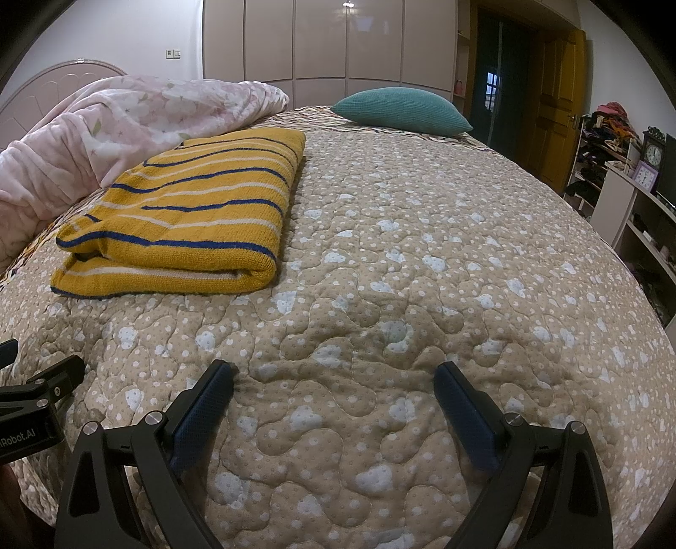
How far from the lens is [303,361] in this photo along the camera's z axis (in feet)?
0.34

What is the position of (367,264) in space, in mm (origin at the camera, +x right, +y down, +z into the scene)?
(20, -15, 147)

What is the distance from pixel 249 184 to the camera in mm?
160

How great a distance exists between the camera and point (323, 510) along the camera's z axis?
0.06 meters

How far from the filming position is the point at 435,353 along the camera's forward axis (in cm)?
10.6

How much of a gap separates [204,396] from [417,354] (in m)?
0.09

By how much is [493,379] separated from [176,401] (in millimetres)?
126

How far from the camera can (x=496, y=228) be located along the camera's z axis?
18.9 cm

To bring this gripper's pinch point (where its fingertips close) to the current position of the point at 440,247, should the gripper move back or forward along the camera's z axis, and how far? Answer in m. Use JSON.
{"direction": "forward", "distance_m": 0.033}

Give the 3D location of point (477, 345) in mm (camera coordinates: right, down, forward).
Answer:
(68, 26, 107)

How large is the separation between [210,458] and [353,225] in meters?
0.16

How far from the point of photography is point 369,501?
6.3 cm

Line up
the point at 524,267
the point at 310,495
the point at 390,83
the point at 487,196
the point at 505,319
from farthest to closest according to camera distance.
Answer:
the point at 390,83 > the point at 487,196 > the point at 524,267 > the point at 505,319 > the point at 310,495

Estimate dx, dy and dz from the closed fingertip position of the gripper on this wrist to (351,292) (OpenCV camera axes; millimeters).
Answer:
(8, -35, 1)

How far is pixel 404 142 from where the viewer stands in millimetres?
439

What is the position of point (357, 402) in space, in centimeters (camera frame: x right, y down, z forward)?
(0.9, 4.2, 9.0)

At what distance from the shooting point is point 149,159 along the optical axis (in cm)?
20.7

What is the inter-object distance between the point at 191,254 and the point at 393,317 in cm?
10.8

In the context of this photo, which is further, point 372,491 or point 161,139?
point 161,139

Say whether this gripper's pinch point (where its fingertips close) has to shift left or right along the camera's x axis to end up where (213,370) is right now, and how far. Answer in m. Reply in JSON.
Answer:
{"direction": "left", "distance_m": 0.047}

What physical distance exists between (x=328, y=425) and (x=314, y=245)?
108 mm

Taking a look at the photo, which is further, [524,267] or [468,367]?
[524,267]

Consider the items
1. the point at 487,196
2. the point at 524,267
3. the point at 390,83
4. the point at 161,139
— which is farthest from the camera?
the point at 390,83

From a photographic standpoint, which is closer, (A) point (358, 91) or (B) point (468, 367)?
(B) point (468, 367)

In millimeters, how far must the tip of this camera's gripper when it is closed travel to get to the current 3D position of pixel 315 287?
39

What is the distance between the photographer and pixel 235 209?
143 mm
